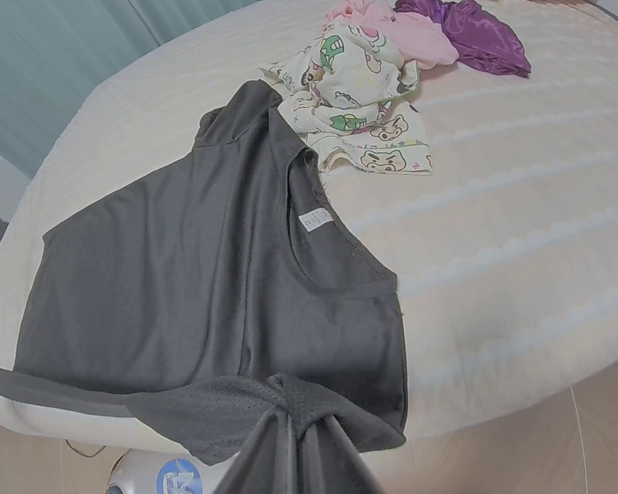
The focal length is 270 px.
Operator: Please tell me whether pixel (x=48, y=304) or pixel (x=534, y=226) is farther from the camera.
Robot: Pixel (x=48, y=304) is the more distant one.
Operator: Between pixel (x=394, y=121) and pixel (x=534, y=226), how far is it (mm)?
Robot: roughly 203 millimeters
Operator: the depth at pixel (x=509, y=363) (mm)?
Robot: Pixel (x=509, y=363) sits about 181 millimeters away.
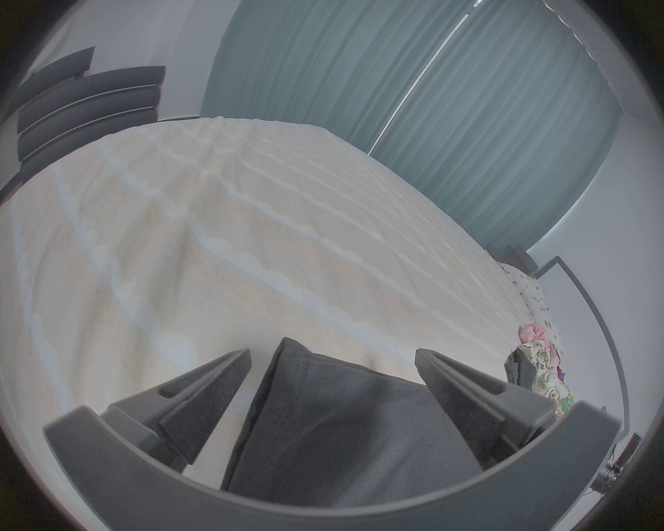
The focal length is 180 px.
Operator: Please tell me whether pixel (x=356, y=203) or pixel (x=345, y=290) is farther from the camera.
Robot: Pixel (x=356, y=203) is the more distant one.
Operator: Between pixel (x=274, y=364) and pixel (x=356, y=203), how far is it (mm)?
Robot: roughly 285 millimeters
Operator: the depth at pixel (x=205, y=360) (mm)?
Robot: Pixel (x=205, y=360) sits about 80 millimeters away.
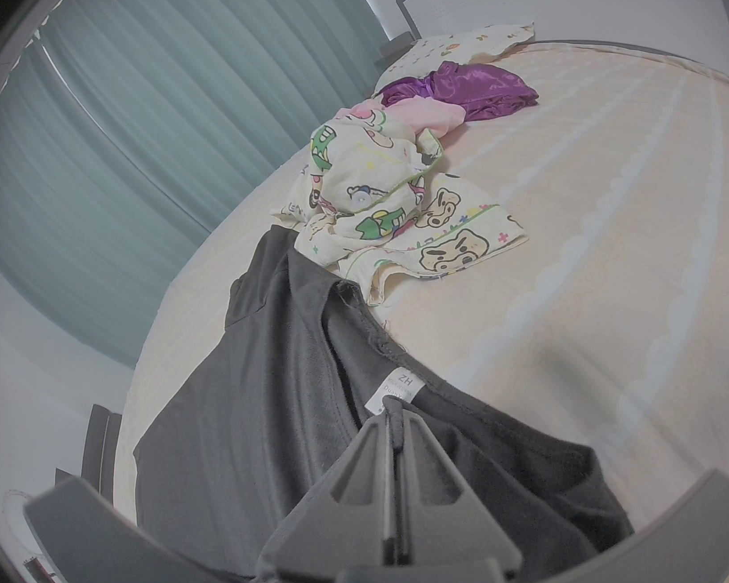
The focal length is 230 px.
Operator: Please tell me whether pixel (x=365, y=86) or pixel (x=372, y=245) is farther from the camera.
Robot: Pixel (x=365, y=86) is the more distant one.
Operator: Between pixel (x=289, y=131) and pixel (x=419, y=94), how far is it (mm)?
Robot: roughly 1253 millimeters
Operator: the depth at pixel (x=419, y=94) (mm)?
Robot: Pixel (x=419, y=94) sits about 303 millimeters away.
